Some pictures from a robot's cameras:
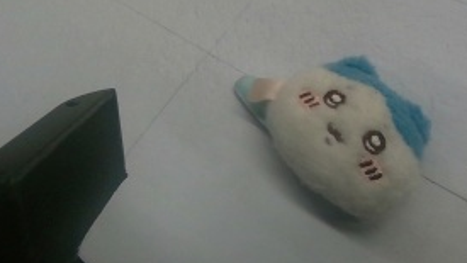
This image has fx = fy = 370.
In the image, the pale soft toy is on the right.
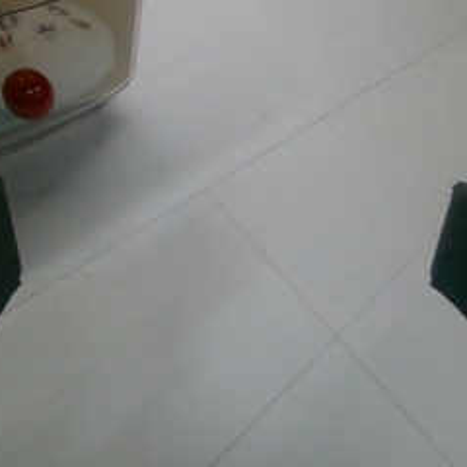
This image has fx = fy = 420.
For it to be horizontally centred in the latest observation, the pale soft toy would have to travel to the right.
